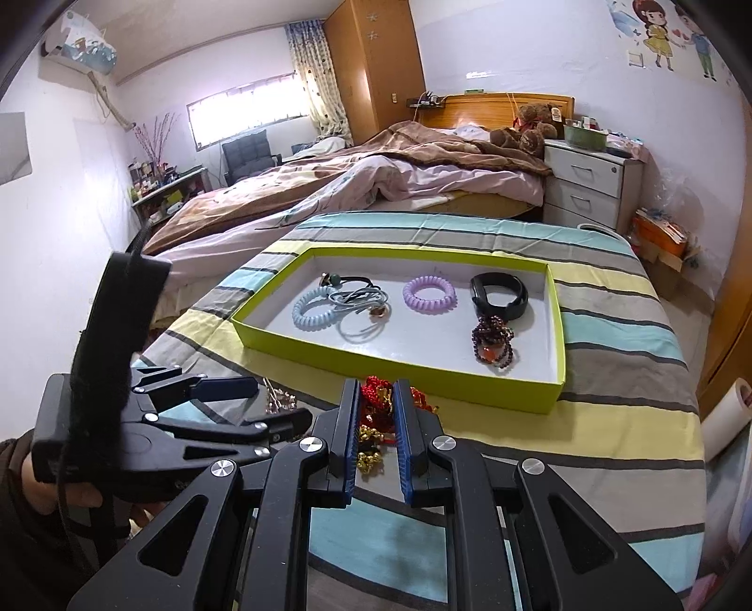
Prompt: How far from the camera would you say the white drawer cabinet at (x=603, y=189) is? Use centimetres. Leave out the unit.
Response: 80.5

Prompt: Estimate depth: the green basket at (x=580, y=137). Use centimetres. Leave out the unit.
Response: 79.2

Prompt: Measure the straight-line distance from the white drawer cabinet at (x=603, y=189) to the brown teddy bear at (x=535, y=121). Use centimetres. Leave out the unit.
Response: 55.5

